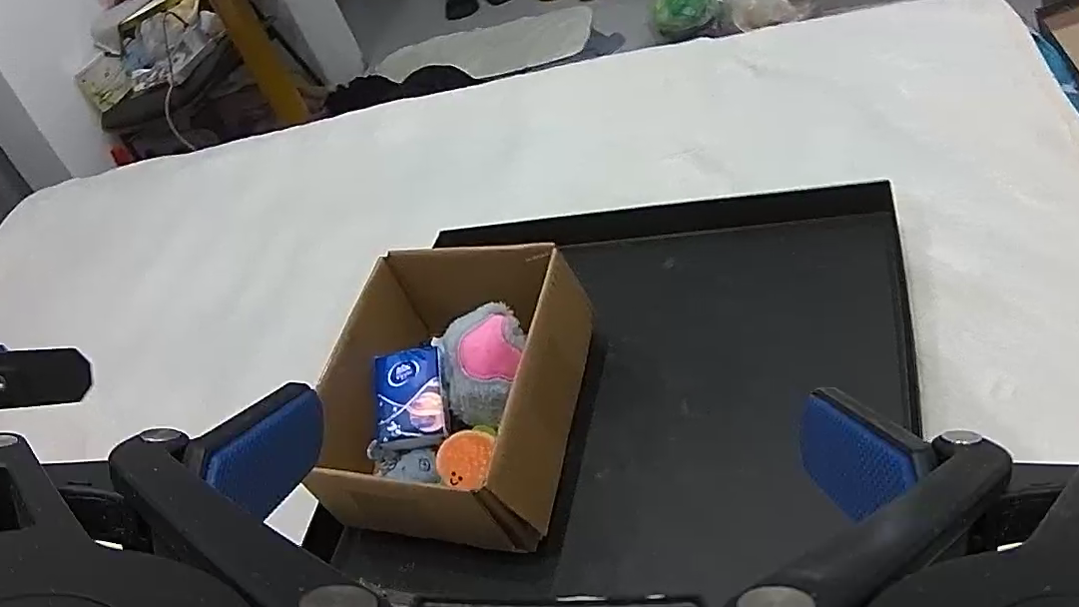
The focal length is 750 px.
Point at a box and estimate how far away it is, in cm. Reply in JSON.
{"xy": [414, 294], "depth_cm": 54.0}
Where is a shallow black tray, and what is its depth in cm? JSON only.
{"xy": [730, 307], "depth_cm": 50.2}
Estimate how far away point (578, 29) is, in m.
1.825
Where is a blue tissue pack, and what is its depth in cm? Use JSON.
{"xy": [408, 392], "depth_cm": 47.0}
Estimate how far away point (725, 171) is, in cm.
62.2
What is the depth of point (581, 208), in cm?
65.1
